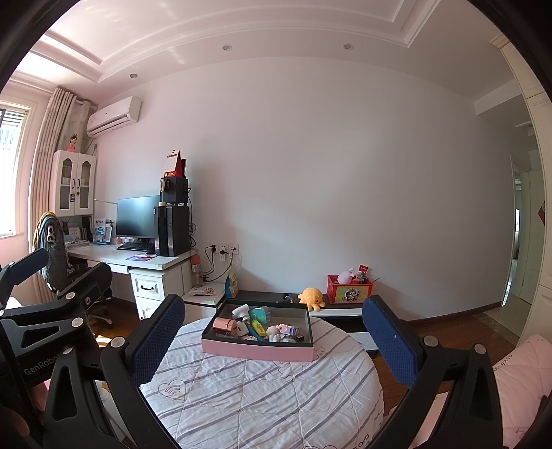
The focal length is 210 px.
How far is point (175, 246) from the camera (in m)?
1.449
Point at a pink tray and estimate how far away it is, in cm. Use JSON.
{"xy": [257, 349], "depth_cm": 46.4}
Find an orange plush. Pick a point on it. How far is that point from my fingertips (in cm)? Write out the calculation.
Where the fingertips would meet: at (273, 295), depth ~ 12.9 cm
Orange plush: at (311, 298), depth ~ 140.9 cm
Ahead = object depth - fingertip depth = 140.9 - 12.9 = 128.0 cm
Right of the fingertips ~ 27.3 cm
Down from the fingertips ~ 38.7 cm
Distance = sqrt(ahead**2 + right**2 + down**2) = sqrt(128.0**2 + 27.3**2 + 38.7**2) = 136.5 cm
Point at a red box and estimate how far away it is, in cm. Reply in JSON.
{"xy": [349, 292], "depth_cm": 146.7}
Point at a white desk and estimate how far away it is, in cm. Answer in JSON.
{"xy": [118, 255], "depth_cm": 136.3}
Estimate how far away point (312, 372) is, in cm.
41.5
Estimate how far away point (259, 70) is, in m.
1.563
